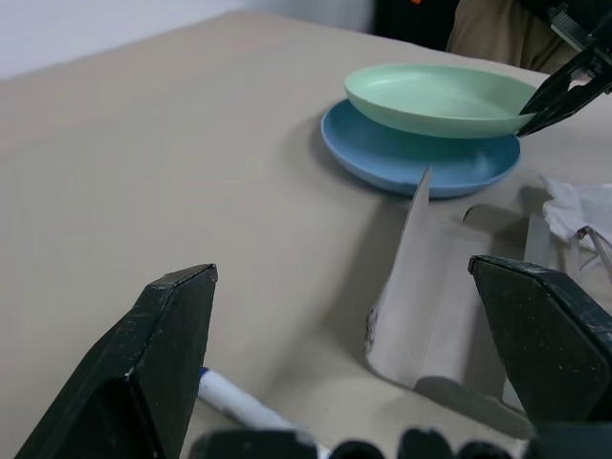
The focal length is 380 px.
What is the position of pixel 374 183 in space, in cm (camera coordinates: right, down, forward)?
(5.6, -4.1, 31.4)

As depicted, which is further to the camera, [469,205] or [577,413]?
[469,205]

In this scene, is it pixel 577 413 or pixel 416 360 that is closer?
pixel 577 413

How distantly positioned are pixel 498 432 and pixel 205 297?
16.9cm

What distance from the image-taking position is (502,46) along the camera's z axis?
871 millimetres

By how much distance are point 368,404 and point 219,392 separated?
0.07 meters

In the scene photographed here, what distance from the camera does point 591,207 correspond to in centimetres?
28.7

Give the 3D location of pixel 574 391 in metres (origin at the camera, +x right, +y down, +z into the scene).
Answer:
(0.047, 0.028, 0.065)

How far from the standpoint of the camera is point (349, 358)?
209mm

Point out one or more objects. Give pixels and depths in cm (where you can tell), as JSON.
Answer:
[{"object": "marker", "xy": [239, 406], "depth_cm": 17.5}, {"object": "green plate", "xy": [430, 97], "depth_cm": 43.2}, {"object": "blue plate", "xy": [411, 163]}, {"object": "open case", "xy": [430, 288], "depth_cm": 24.5}]

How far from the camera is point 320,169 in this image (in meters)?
0.35

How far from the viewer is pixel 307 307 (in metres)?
0.23

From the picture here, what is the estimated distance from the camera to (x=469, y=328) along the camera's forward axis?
0.22 metres

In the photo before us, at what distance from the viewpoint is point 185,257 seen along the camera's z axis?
26.5cm

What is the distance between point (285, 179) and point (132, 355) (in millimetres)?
283

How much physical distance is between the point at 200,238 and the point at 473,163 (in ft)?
0.83

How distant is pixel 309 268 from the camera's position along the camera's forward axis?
259mm

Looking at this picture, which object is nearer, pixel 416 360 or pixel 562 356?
pixel 562 356
